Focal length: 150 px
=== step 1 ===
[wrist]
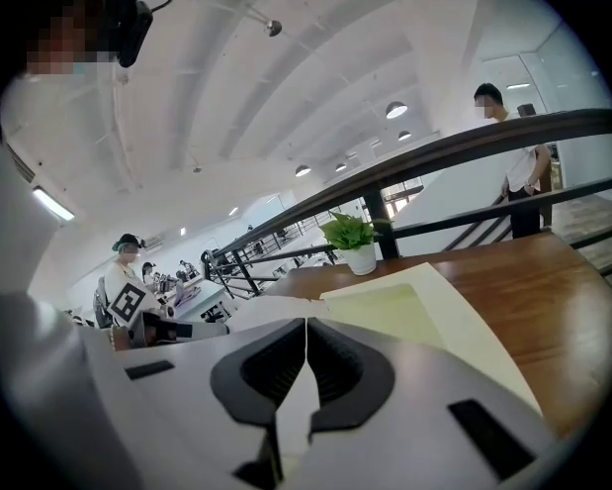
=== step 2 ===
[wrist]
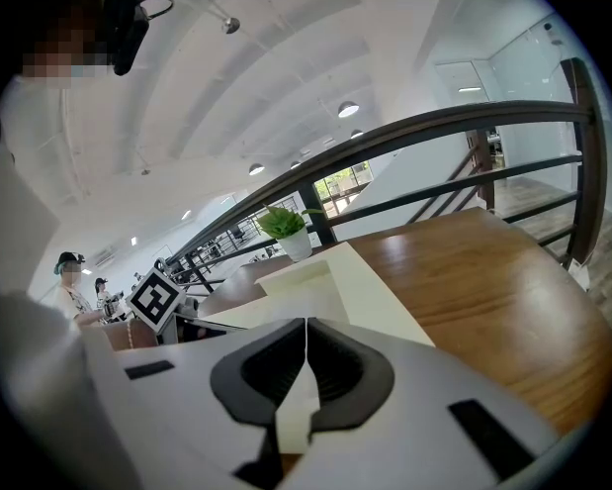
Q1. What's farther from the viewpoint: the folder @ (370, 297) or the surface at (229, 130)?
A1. The farther one is the surface at (229, 130).

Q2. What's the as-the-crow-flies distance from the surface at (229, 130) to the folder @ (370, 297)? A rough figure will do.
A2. Approximately 4.8 meters.

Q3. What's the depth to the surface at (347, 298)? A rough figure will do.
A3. Somewhere near 0.2 meters.

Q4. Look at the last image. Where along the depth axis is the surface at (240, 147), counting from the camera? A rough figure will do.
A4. The surface at (240, 147) sits about 4.1 meters away.

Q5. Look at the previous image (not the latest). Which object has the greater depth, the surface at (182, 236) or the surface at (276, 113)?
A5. That would be the surface at (182, 236).

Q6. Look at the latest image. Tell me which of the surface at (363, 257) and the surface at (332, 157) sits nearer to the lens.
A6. The surface at (363, 257) is closer to the camera.

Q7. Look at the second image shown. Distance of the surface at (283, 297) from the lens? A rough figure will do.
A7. Its depth is about 0.3 meters.

